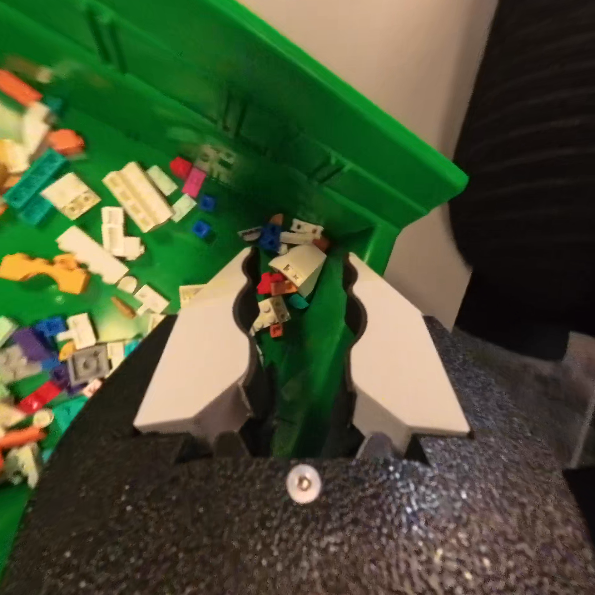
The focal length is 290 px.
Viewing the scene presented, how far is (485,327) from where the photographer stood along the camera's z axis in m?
0.380

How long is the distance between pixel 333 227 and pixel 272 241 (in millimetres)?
39

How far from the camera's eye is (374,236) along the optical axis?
0.507 feet

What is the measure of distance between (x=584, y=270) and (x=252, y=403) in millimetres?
196

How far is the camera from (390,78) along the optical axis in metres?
0.207

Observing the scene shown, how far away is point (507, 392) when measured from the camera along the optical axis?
4.660 feet

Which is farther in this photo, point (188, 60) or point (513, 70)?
point (513, 70)

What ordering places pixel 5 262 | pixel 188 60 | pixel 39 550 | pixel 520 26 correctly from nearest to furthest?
pixel 39 550
pixel 188 60
pixel 5 262
pixel 520 26

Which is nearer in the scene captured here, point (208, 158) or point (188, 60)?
point (188, 60)

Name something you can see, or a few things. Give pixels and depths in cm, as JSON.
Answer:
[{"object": "green tray", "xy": [217, 96], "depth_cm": 10.5}]

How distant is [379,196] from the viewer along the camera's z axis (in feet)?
0.430

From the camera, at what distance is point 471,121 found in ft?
0.640

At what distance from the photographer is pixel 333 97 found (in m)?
0.091

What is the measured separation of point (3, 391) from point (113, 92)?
147mm

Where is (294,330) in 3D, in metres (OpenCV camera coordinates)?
(-0.002, 0.021, 0.193)

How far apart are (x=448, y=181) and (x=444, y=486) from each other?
3.94 inches

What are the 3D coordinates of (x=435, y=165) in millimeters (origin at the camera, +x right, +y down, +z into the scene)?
(51, -49, 102)

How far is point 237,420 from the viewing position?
0.240 ft
